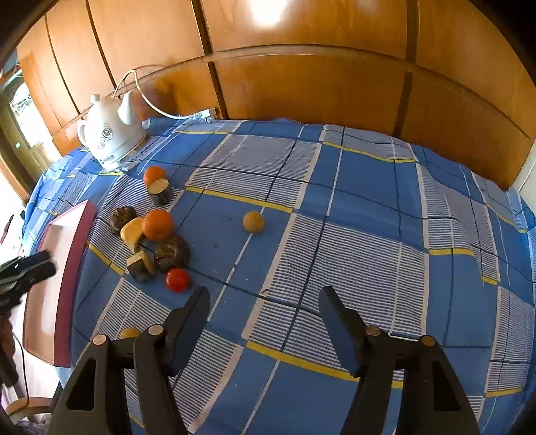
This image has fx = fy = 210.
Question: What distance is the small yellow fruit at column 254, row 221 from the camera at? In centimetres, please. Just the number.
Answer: 22.4

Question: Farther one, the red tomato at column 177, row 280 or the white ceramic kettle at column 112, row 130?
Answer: white ceramic kettle

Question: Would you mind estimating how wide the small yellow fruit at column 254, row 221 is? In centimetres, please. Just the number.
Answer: 2.3

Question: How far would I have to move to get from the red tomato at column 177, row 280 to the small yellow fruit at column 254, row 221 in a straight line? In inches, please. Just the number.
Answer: 4.0

